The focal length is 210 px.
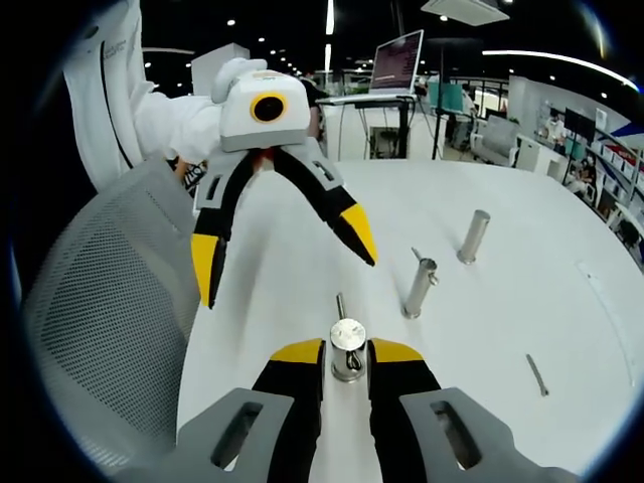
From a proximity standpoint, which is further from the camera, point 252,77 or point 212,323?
point 212,323

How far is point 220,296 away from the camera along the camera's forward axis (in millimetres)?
207

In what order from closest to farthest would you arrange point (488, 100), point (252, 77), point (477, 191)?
1. point (252, 77)
2. point (477, 191)
3. point (488, 100)

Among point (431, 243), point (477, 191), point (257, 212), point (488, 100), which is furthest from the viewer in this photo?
point (488, 100)

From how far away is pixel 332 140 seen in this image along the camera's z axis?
187.3 cm

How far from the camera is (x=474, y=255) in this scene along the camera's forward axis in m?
0.22

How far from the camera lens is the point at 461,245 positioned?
249 mm

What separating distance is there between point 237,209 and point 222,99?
9.62 inches

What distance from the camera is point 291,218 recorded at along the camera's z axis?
315 mm

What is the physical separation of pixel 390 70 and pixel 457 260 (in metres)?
0.69

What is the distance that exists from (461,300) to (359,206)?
5.46 inches

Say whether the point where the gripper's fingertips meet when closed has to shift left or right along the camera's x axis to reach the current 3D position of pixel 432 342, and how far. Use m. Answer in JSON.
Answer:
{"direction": "right", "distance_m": 0.079}

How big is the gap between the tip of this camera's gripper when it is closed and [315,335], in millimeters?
52

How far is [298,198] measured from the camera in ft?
1.20

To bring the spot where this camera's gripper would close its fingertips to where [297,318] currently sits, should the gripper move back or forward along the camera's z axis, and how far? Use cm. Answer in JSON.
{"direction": "forward", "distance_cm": 6.0}

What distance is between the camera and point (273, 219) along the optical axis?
12.42 inches

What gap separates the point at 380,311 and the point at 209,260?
14.8 centimetres

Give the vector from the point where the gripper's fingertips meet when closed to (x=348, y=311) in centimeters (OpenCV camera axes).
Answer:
(0.9, -0.3, 6.4)

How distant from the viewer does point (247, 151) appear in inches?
6.28

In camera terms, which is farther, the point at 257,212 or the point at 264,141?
the point at 257,212

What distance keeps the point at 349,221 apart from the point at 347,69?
552.4cm

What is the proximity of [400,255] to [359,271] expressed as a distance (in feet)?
0.18

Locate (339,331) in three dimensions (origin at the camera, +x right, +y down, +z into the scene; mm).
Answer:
(3, 47, 113)

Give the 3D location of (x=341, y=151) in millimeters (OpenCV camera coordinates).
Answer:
(72, -909, 1895)

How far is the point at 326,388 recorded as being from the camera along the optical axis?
5.30 inches

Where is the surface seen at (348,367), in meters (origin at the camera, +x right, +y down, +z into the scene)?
(0.009, 0.078, 0.122)
